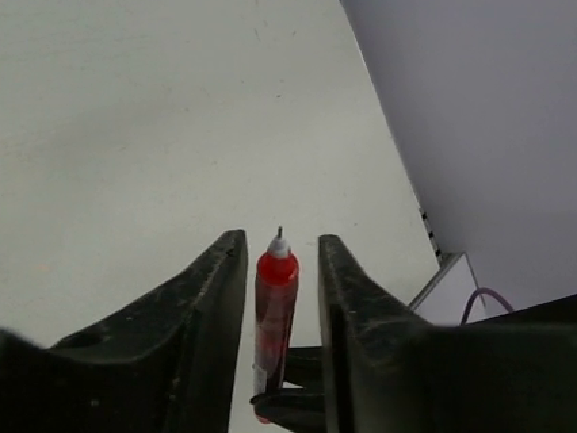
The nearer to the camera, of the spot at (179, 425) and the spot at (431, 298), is the spot at (179, 425).
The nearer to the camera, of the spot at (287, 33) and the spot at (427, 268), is the spot at (287, 33).
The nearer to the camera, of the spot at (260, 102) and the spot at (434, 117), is the spot at (260, 102).
